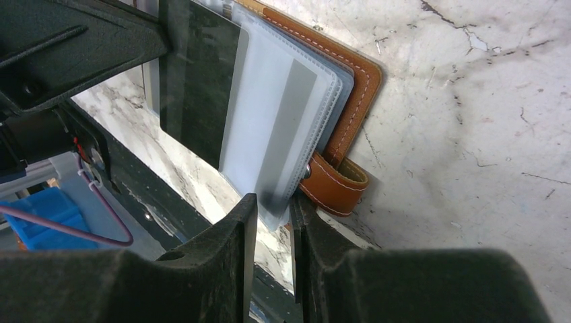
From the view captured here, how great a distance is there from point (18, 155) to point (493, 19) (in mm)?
457

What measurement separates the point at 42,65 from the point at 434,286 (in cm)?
18.6

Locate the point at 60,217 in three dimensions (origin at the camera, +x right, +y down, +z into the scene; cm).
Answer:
(-50.5, 11.9, 64.0)

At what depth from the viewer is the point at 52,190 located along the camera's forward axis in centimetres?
71.1

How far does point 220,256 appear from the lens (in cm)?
7.2

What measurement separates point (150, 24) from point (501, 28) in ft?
0.464

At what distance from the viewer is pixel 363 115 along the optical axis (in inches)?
4.32

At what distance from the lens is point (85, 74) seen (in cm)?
14.8

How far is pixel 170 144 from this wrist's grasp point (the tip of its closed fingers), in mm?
125

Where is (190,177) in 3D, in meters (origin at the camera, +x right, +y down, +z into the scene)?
(-0.079, 0.012, 0.235)

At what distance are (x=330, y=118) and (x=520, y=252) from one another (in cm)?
8.0

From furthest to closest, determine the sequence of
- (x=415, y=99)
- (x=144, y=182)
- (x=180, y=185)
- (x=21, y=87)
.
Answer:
1. (x=144, y=182)
2. (x=180, y=185)
3. (x=21, y=87)
4. (x=415, y=99)

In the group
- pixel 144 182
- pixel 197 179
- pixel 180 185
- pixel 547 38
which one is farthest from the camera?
pixel 144 182

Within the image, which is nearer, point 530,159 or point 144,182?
point 530,159

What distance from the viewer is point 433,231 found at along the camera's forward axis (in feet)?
0.379

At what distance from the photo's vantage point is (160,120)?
0.189 metres

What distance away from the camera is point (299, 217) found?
0.353 ft

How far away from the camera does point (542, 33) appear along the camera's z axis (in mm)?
73

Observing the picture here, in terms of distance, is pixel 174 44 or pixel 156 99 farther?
pixel 156 99

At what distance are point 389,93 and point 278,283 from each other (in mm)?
167

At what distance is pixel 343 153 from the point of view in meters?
0.121

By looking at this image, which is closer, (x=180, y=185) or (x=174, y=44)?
(x=174, y=44)

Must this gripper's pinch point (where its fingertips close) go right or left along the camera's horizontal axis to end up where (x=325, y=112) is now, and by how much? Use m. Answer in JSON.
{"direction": "right", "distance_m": 0.021}

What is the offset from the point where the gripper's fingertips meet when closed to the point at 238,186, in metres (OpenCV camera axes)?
(-0.021, -0.006, 0.017)

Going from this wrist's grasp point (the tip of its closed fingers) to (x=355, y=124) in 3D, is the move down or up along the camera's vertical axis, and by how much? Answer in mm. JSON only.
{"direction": "up", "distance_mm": 34}

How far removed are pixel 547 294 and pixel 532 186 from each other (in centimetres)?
4.1

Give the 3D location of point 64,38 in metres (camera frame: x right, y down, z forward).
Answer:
(-0.105, -0.059, 0.135)
